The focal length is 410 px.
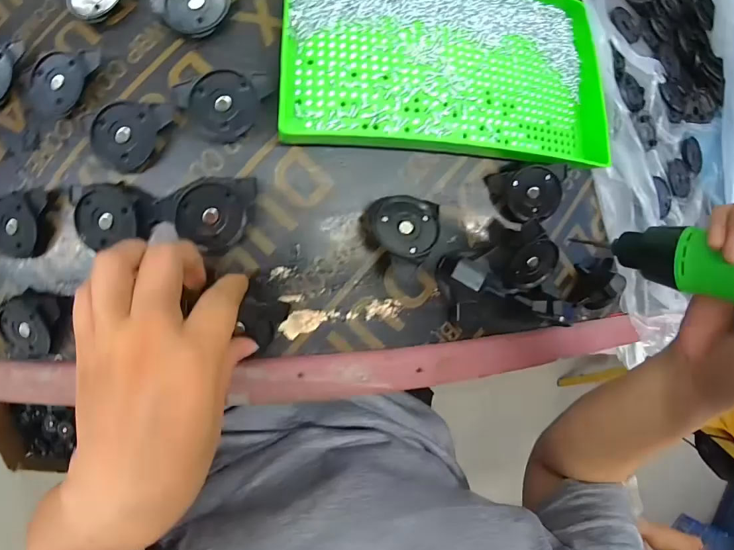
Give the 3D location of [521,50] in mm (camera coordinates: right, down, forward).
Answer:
(124, -174, 268)

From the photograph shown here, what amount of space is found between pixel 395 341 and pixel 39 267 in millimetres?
251

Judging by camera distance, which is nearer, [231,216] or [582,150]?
[231,216]

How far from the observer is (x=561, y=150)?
0.940 ft

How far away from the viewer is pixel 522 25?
0.262m

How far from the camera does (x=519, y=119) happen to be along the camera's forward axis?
0.273 metres

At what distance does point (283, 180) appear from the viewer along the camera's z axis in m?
0.247

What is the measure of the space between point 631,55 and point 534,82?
0.169m

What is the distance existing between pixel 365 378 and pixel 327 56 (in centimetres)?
21.0

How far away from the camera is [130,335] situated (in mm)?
145

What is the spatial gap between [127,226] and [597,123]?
0.340 m

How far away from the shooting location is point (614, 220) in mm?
305

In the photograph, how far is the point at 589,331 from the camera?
1.031ft

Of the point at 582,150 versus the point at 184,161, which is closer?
the point at 184,161

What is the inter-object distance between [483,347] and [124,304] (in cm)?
23.9

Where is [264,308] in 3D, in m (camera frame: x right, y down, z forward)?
(-0.060, 0.020, 0.234)

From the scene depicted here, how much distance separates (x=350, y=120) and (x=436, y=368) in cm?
17.5

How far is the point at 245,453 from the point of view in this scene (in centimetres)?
29.7

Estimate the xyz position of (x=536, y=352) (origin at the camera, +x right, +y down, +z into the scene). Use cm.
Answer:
(13.6, 6.2, 30.4)

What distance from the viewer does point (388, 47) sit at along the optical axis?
24.2 centimetres
